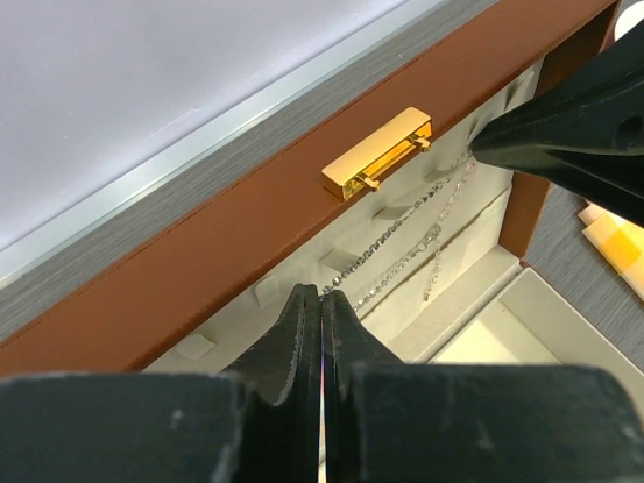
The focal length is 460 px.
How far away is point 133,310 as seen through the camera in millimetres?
107

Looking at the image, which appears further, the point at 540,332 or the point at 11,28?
the point at 540,332

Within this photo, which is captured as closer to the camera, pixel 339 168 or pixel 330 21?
pixel 339 168

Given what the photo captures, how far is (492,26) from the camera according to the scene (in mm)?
149

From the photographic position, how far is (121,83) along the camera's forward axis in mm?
311

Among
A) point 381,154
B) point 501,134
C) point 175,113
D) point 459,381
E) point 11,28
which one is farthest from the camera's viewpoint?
point 175,113

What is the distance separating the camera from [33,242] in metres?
0.342

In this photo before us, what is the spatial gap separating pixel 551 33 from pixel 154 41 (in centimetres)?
25.4

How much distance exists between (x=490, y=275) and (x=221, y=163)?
8.71 inches

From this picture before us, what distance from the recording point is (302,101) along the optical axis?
39.7cm

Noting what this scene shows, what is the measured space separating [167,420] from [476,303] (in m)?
0.265

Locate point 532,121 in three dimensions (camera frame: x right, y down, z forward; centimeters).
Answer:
(7.0, -4.0, 15.0)

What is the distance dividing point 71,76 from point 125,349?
0.247m

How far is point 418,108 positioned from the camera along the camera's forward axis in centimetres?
13.0

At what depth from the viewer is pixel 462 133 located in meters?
0.169

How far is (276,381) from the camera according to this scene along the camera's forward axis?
0.245 feet

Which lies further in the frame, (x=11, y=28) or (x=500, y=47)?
(x=11, y=28)

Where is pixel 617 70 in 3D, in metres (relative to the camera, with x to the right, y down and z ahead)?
(0.081, -0.047, 0.122)

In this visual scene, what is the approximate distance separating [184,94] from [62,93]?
9.4 cm

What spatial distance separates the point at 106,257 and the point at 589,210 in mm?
374

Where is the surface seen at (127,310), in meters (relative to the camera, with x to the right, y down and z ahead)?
(-0.046, 0.016, 0.108)

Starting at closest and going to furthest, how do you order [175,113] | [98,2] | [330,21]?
[98,2], [175,113], [330,21]

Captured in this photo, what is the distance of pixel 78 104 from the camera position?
30.1 centimetres
